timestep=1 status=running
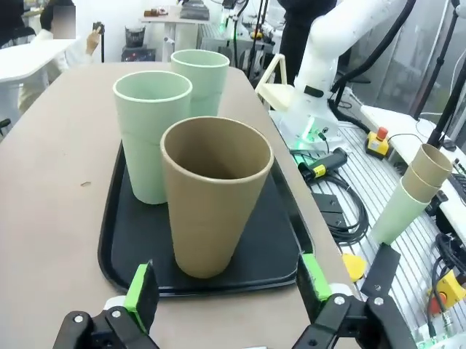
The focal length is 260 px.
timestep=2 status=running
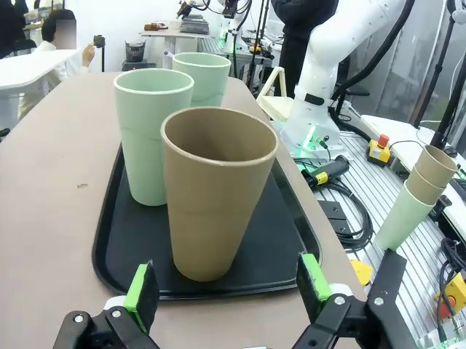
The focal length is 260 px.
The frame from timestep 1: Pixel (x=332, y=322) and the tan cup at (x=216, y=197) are 11.3 cm apart.
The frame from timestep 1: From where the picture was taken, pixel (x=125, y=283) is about 25.4 cm away.
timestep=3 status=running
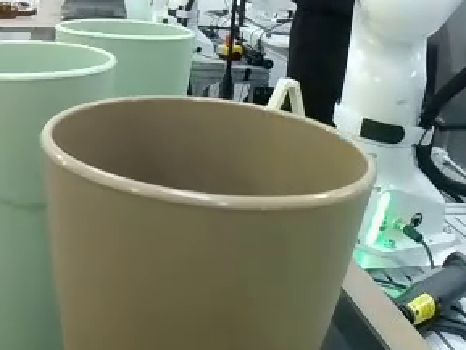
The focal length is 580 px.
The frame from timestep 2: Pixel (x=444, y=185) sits 38.8 cm from the camera.
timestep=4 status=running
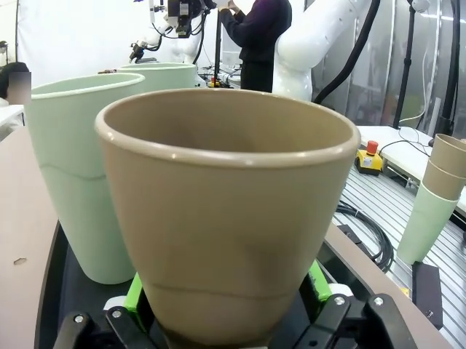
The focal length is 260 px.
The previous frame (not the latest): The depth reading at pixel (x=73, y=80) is 21.0 cm.
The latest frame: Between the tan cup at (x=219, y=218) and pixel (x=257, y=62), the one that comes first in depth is the tan cup at (x=219, y=218).
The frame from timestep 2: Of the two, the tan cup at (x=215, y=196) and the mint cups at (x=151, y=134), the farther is the mint cups.
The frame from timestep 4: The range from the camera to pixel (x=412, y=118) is 224.6 cm.
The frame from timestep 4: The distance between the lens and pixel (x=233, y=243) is 6.1 cm.
